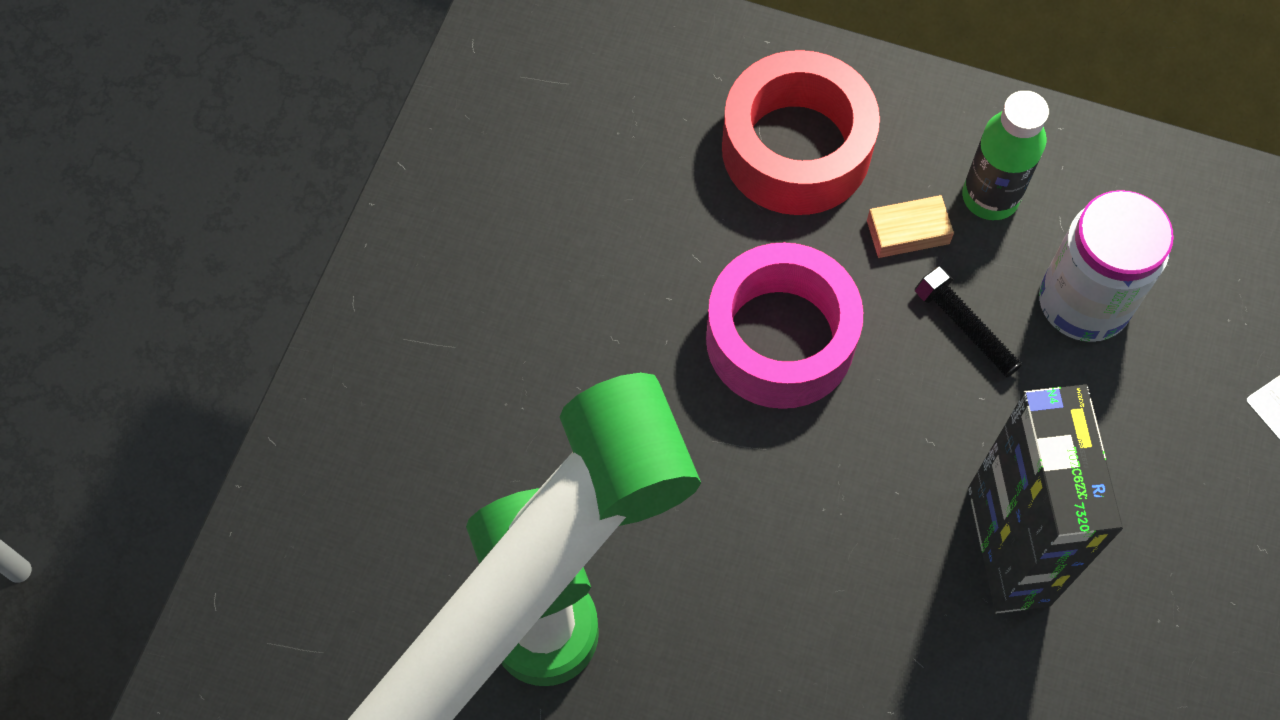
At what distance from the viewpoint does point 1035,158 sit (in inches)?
44.90

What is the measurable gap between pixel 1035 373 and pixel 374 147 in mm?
1148

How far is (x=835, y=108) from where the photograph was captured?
1.233 meters

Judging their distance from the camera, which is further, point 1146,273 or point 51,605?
point 51,605

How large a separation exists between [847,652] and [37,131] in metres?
1.449

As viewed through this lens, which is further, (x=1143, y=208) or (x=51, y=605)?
(x=51, y=605)

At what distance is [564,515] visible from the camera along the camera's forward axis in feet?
2.643

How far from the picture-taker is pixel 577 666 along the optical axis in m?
1.059

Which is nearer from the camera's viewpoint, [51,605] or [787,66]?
[787,66]

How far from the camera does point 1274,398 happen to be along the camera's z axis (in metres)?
1.160

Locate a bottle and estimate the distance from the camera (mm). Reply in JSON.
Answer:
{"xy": [1006, 157], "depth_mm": 1137}

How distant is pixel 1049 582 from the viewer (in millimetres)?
1035

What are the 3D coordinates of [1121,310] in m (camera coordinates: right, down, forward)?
(0.333, -0.034, 1.124)

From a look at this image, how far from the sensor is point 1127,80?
179.4 cm

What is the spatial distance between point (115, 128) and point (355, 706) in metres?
1.252

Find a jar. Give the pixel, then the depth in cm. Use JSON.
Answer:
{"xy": [1106, 265], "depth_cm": 107.7}

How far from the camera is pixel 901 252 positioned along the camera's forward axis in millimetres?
1203

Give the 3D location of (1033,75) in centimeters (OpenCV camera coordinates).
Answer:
(44.7, -32.3, 184.4)

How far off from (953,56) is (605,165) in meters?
0.764
